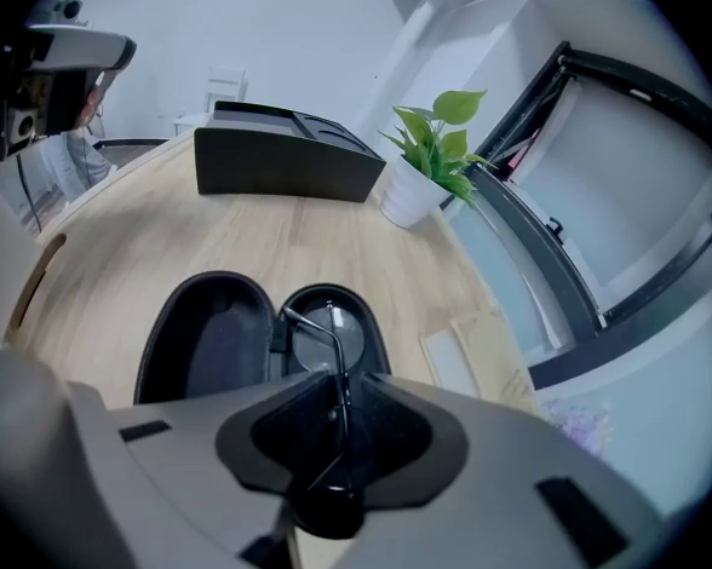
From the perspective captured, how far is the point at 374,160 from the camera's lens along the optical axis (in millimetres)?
236

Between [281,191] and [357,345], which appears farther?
[281,191]

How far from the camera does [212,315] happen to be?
10.9 cm

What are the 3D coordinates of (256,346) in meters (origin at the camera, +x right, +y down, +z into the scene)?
(-0.069, 0.044, 0.114)

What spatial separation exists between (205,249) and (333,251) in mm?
134

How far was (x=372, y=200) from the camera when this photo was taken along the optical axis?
0.330m

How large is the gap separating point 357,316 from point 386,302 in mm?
72

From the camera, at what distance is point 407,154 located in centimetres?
24.6

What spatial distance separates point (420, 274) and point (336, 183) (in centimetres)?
18.3

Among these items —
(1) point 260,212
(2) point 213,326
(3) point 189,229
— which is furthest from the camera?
(1) point 260,212

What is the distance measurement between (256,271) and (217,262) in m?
0.037

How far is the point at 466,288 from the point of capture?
305mm

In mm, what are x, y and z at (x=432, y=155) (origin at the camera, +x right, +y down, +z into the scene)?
(111, -184, 219)

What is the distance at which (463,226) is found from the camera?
0.835 m

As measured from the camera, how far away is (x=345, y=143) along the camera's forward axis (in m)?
0.243

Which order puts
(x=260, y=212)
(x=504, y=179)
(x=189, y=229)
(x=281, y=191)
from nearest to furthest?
1. (x=189, y=229)
2. (x=260, y=212)
3. (x=281, y=191)
4. (x=504, y=179)

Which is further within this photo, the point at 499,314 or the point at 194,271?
the point at 499,314

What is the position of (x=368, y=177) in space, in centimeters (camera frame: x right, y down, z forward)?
(2.0, -16.6, 25.9)

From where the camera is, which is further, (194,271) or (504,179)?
(504,179)

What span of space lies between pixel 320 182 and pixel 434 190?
166 mm

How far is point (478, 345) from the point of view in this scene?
15.9cm

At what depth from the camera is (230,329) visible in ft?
0.367

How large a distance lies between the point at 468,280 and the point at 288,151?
36.4 centimetres
